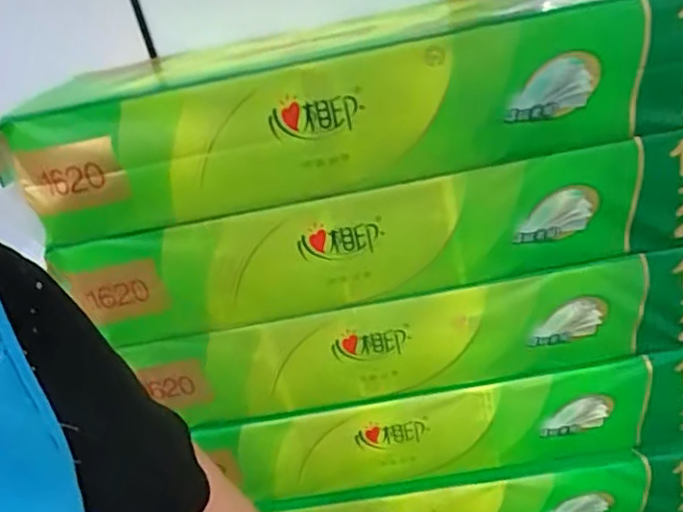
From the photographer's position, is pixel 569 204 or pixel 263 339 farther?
pixel 263 339

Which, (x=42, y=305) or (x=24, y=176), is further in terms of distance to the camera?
(x=24, y=176)

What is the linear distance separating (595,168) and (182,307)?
35.3 cm

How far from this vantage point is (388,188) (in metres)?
0.497

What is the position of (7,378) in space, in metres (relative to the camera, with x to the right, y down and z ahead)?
(-0.140, 0.052, 0.279)

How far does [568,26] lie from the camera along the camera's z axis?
460 mm

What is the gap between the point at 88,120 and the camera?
47.9 cm

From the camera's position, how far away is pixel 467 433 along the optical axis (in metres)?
0.605

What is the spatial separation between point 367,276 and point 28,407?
0.297 meters

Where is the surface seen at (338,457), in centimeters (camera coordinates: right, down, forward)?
(-0.3, 19.3, 61.6)

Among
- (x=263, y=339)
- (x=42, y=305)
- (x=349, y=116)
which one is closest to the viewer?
(x=42, y=305)

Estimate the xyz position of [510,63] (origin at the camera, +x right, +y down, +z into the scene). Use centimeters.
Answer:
(13.2, -15.0, 50.0)

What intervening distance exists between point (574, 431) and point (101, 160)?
0.475m

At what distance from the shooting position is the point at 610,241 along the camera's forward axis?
20.54 inches

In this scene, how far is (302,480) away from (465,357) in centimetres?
20.1

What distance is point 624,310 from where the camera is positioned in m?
0.548

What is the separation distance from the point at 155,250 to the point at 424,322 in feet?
0.760

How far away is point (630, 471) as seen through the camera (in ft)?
1.955

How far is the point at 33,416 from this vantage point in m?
0.288

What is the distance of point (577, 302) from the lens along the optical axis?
0.545 meters

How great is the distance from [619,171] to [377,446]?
329 millimetres

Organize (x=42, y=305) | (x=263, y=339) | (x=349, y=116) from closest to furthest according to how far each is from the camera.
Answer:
(x=42, y=305), (x=349, y=116), (x=263, y=339)

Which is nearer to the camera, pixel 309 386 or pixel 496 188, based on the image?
pixel 496 188
